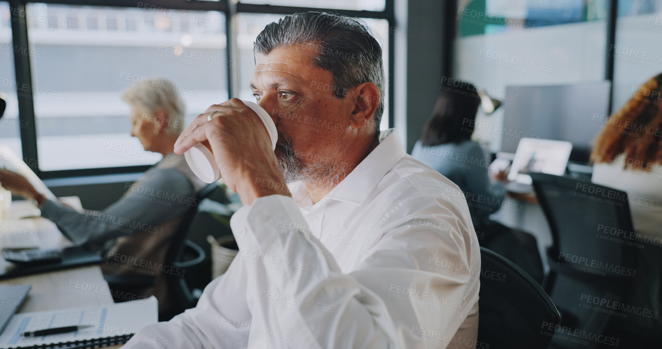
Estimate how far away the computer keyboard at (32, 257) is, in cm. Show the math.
Edge pixels: (4, 257), (61, 257)
Physical span across the line of sight ≈ 18.9 cm
Span in pixels = 61 - 4 = 57 px
Focal length ≈ 460 px
Distance from the camera = focal length × physical span / span in pixels = 460 × 18.9 / 57 = 152.5 cm
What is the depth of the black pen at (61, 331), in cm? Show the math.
Edge pixels: (22, 335), (91, 326)
Physical span across the line of sight ≈ 15.5 cm
Span in pixels = √((91 - 22)² + (335 - 326)²) = 70 px
Distance from the camera = focal length × physical span / span in pixels = 460 × 15.5 / 70 = 101.9 cm
